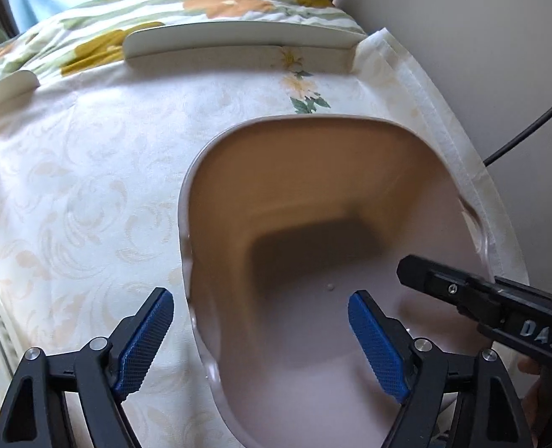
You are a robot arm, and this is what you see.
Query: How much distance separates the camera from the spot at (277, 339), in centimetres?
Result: The depth is 14.4 cm.
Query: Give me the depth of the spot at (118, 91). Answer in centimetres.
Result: It's about 19.2 cm away.
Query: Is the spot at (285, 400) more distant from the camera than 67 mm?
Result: Yes
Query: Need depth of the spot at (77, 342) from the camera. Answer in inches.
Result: I'd estimate 4.3 in.
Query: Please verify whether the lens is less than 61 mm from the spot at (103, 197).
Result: No
